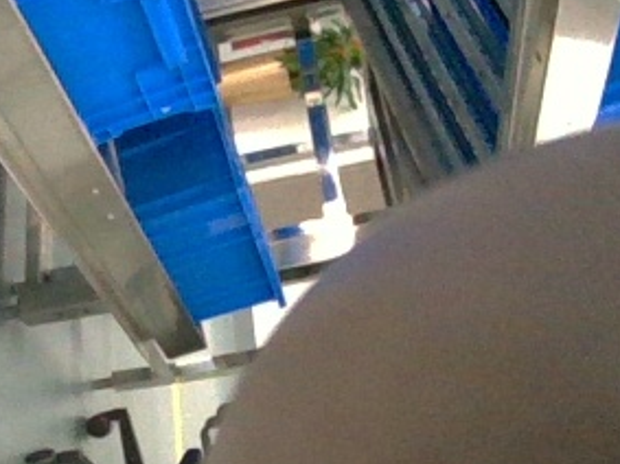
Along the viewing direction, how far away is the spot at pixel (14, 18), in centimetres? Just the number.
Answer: 73.7
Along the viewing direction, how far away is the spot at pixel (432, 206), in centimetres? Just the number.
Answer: 9.0
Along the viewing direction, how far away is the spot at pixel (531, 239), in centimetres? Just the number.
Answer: 8.0
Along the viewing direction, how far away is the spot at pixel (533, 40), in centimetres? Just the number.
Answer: 89.0
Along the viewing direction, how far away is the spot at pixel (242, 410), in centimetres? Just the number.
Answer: 8.7
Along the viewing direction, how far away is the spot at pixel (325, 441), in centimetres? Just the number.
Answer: 7.7
